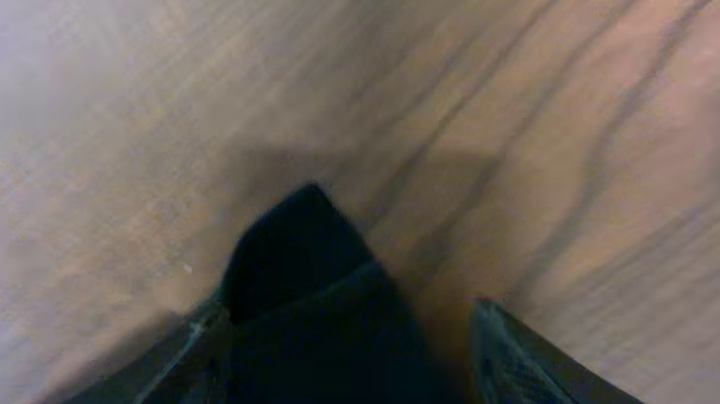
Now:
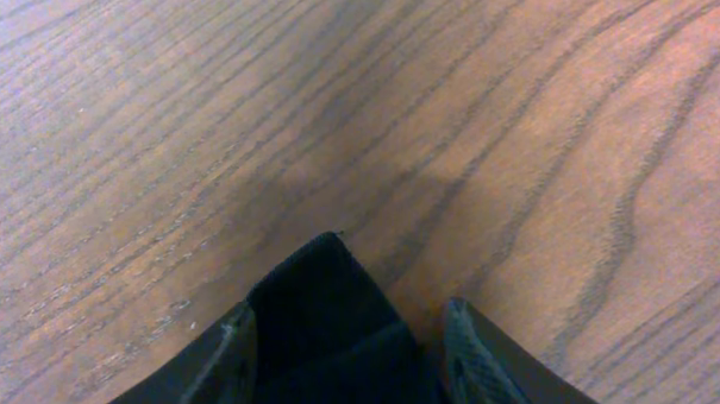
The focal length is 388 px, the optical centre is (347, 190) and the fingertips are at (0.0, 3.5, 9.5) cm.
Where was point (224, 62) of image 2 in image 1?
[218, 27]
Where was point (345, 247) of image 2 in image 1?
[327, 198]
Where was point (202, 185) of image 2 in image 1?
[198, 145]
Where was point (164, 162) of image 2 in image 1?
[163, 122]
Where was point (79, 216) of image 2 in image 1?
[85, 172]
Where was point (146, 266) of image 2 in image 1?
[147, 218]
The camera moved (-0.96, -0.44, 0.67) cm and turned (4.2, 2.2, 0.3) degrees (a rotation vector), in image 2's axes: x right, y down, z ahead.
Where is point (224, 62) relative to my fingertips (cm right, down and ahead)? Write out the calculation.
In image 1: (218, 27)
Lens distortion: small
Without the rotation = (218, 27) rotated by (-4.2, -2.2, -0.3) degrees = (204, 58)
Shift in x = 204 − 224 = -20 px
Pixels from centre = 204 − 347 = -143 px
Depth = (focal length × move right − pixels from centre × move ahead) ÷ shift = (388 × (-0.96) − (-143) × 0.67) ÷ (-20) = (-372.48 − (-95.81)) ÷ (-20) = -276.67 ÷ (-20) = 13.8 cm
Right of the camera = (x − centre x) × depth ÷ focal length = (224 − 347) × 13.8 ÷ 388 = -4.4 cm
Down from the camera = (y − centre y) × depth ÷ focal length = (62 − 190) × 13.8 ÷ 388 = -4.6 cm
Offset = (right, down, depth) − fingertips = (-4.4, -4.6, 13.8) − (0.0, 3.5, 9.5) = (-4.4, -8.1, 4.3) cm
Between the fingers? no
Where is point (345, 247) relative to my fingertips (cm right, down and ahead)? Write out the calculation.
In image 1: (327, 198)
Lens distortion: small
Without the rotation = (327, 198) rotated by (-4.2, -2.2, -0.3) degrees = (312, 227)
Shift in x = 312 − 345 = -33 px
Pixels from centre = 312 − 347 = -35 px
Depth = (focal length × move right − pixels from centre × move ahead) ÷ shift = (388 × (-0.96) − (-35) × 0.67) ÷ (-33) = (-372.48 − (-23.45)) ÷ (-33) = -349.03 ÷ (-33) = 10.6 cm
Right of the camera = (x − centre x) × depth ÷ focal length = (345 − 347) × 10.6 ÷ 388 = -0.1 cm
Down from the camera = (y − centre y) × depth ÷ focal length = (247 − 190) × 10.6 ÷ 388 = 1.6 cm
Offset = (right, down, depth) − fingertips = (-0.1, 1.6, 10.6) − (0.0, 3.5, 9.5) = (-0.1, -1.9, 1.1) cm
Between the fingers? no
